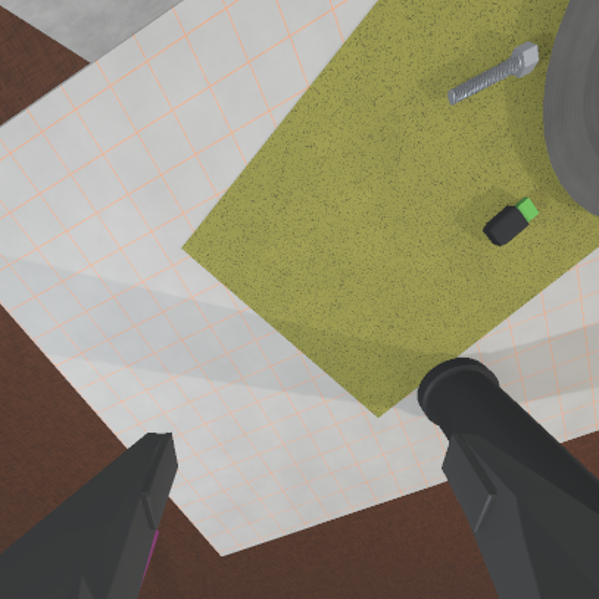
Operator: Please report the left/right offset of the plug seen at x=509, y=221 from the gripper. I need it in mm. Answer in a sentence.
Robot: Laterally, the plug seen at x=509, y=221 lies away from the gripper tips by 205 mm right.
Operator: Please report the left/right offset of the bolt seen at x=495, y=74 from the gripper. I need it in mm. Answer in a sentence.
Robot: Laterally, the bolt seen at x=495, y=74 lies away from the gripper tips by 164 mm right.
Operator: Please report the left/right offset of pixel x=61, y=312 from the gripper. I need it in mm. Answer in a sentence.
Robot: Laterally, pixel x=61, y=312 lies away from the gripper tips by 253 mm left.
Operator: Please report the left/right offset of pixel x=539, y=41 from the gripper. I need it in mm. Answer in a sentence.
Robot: Laterally, pixel x=539, y=41 lies away from the gripper tips by 201 mm right.
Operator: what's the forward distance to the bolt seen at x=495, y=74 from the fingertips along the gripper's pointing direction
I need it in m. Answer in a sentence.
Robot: The gripper's remaining advance to be level with the bolt seen at x=495, y=74 is 0.27 m.
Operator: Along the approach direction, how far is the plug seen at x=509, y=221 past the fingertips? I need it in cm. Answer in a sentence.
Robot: Measured along the approach axis, the fingertips are short of the plug seen at x=509, y=221 by 26 cm.
